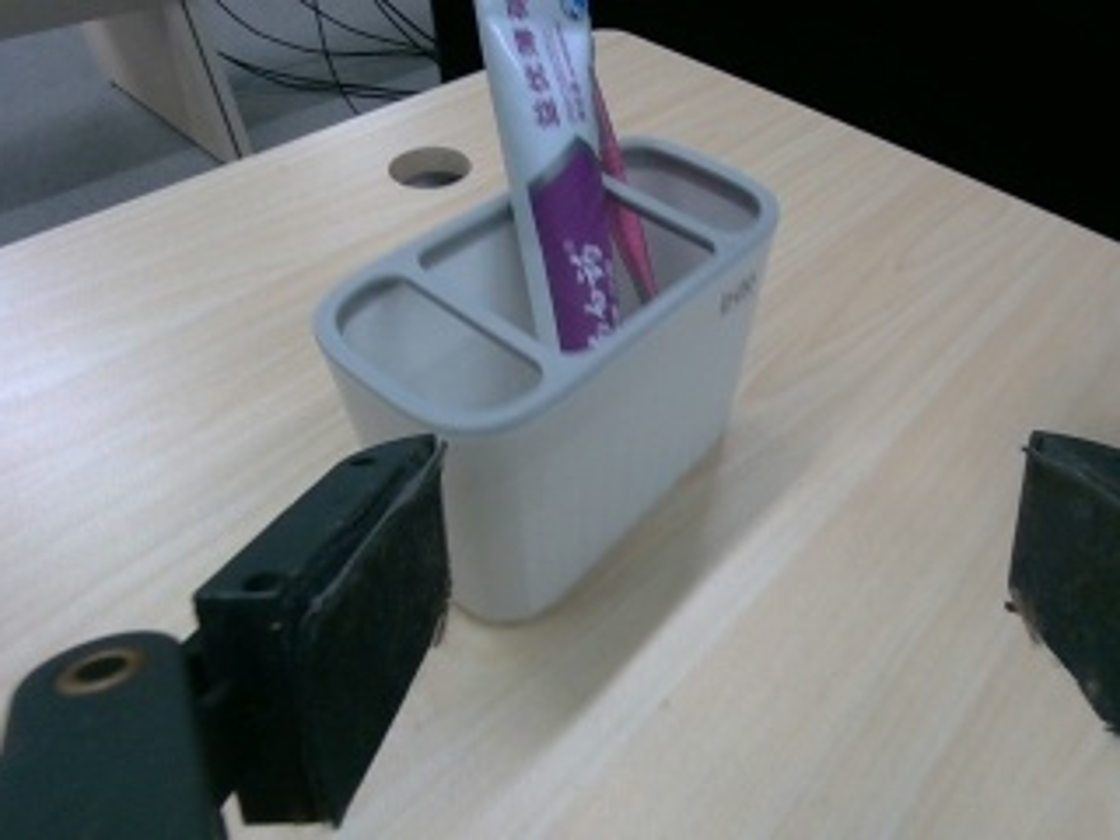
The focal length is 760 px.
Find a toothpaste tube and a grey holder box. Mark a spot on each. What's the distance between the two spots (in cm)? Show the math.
Toothpaste tube: pixel (544, 85), depth ≈ 22.5 cm
Grey holder box: pixel (575, 428), depth ≈ 21.2 cm
Offset across the image ≈ 10.2 cm
Depth offset = 22.5 - 21.2 = 1.3 cm
Straight-line distance = √(offset across the image² + depth offset²) = √(10.2² + 1.3²) = 10.3 cm
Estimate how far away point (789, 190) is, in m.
0.483
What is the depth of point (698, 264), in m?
0.255
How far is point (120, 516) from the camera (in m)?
0.288
